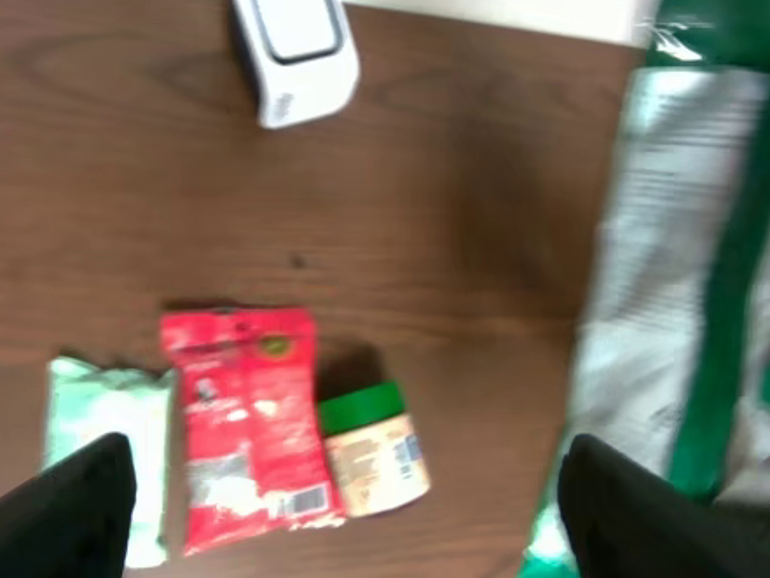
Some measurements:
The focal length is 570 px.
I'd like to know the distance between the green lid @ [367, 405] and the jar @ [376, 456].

Close to 3 cm.

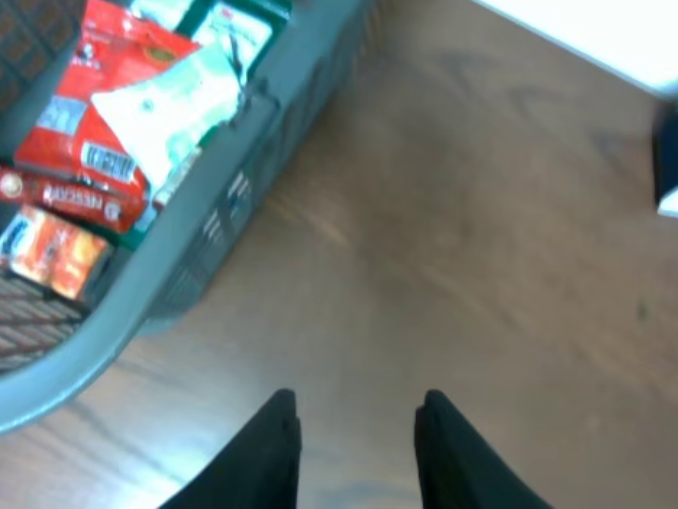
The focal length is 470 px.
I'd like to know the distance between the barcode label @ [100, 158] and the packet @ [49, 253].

Close to 9 cm.

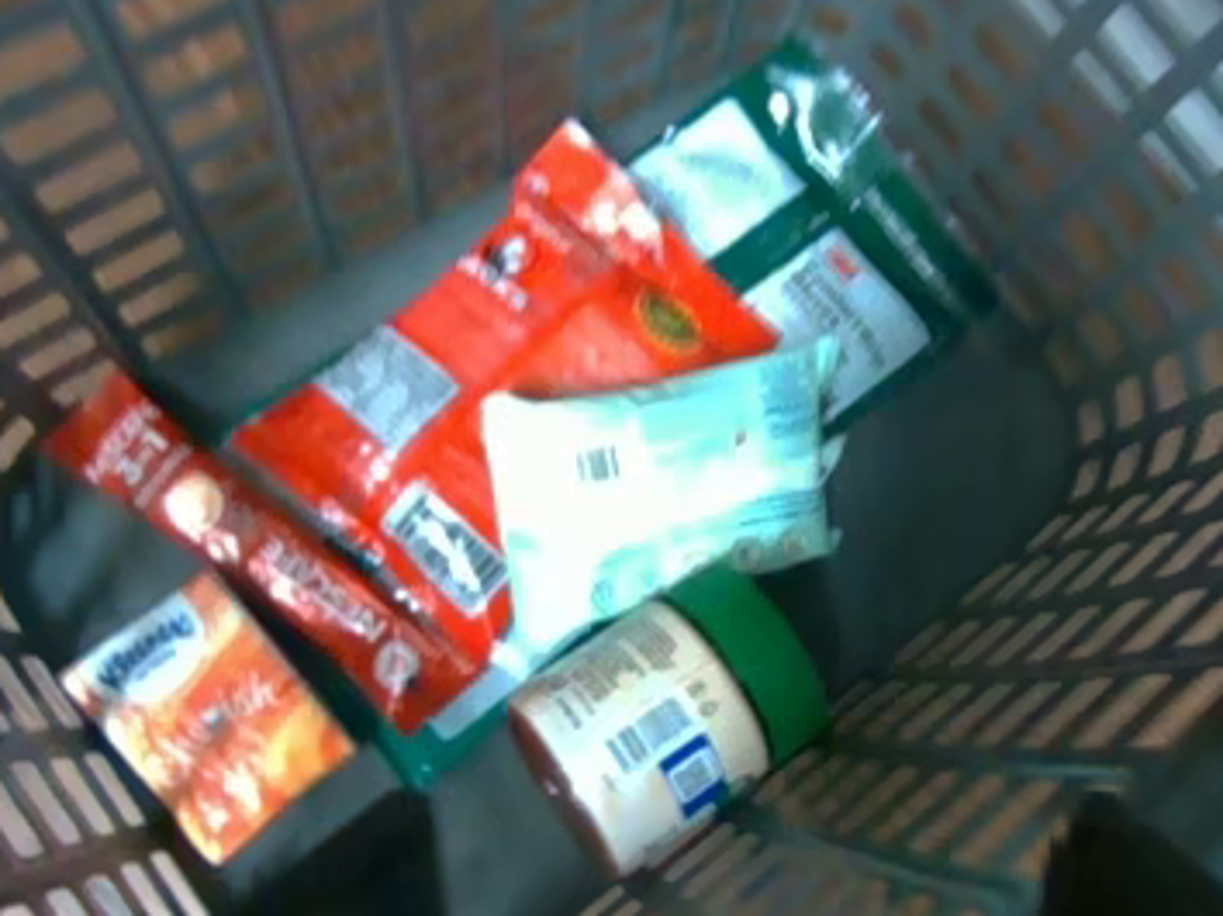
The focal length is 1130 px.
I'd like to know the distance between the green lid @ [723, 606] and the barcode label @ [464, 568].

Close to 8 cm.

